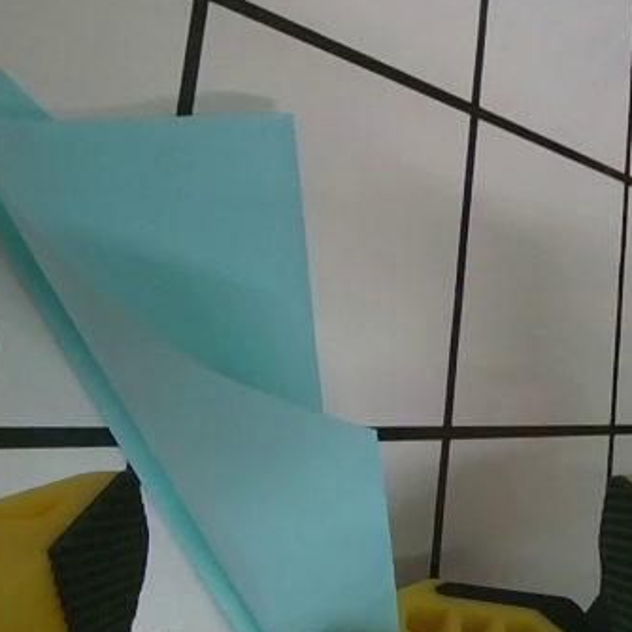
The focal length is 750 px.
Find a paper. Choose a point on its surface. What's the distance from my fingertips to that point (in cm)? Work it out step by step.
Where the fingertips would meet: pixel (373, 508), depth ≈ 9.4 cm
Paper: pixel (149, 232), depth ≈ 15.9 cm
Ahead = object depth - fingertip depth = 15.9 - 9.4 = 6.5 cm
Right of the fingertips ≈ -4.7 cm
Down from the fingertips ≈ -3.5 cm
Total distance = √(ahead² + right² + down²) = √(6.5² + (-4.7)² + (-3.5)²) = 8.8 cm
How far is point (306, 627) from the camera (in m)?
0.17
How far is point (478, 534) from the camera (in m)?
0.23
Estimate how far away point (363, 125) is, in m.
0.20
